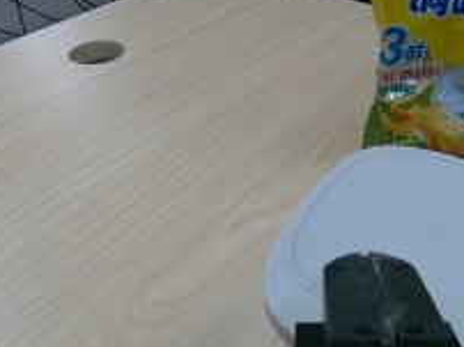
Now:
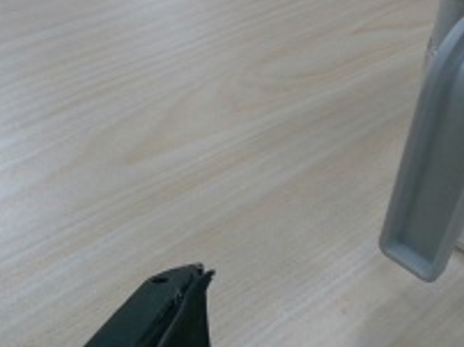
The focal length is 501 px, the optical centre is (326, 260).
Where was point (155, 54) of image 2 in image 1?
[33, 301]
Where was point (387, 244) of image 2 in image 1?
out of view
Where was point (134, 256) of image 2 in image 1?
out of view
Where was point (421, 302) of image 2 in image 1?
out of view
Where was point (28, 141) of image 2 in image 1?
out of view
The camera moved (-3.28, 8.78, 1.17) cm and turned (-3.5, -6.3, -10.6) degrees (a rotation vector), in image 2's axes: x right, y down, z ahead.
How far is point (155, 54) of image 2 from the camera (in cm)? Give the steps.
In image 1: (33, 301)
Lens distortion: small
Corrected for the turn = (33, 301) rotated by (3.5, 6.3, 10.6) degrees = (103, 222)
Parallax in y = 222 − 54 = 168 px
Pixels from centre = 222 − 260 = -38 px
Depth = (focal length × move down − pixels from centre × move ahead) / parallax = (501 × 8.78 − (-38) × 1.17) / 168 = (4398.78 − (-44.46)) / 168 = 4443.24 / 168 = 26.4 cm
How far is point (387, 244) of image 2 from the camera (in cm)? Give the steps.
In image 1: out of view, so can't triangulate
Depth by eye ≈ 15.5 cm
